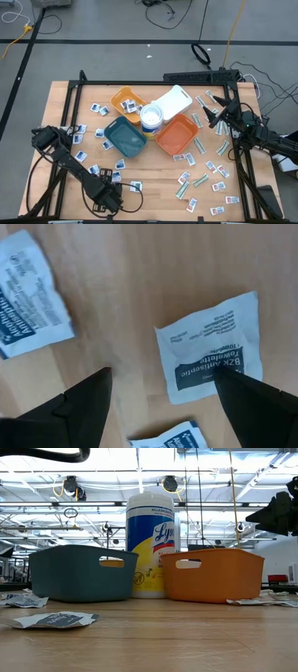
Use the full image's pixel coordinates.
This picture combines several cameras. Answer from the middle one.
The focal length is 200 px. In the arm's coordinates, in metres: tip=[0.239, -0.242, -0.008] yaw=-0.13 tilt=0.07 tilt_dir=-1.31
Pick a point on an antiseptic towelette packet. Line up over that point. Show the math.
Antiseptic towelette packet: at (210, 353)
Spot straight below the gripper: (162, 373)
Gap right in the picture ≈ 0.022 m
Gap up in the picture ≈ 0.016 m
Picture right, in the arm's axes = (cos(yaw), sin(yaw)) = (cos(-0.13), sin(-0.13)) = (0.992, -0.130)
Picture up, in the arm's axes = (-sin(yaw), cos(yaw)) = (0.130, 0.992)
Move = gap right × picture right + gap up × picture up = 0.022 × (0.992, -0.130) + 0.016 × (0.130, 0.992) = (0.024, 0.013) m
Target = tip + move = (0.239, -0.242) + (0.024, 0.013) = (0.263, -0.229) m
Length of the move = √(0.024² + 0.013²) = 0.027 m
Lined up before moving (within 0.02 m)? 0.027 ≥ 0.02, so no
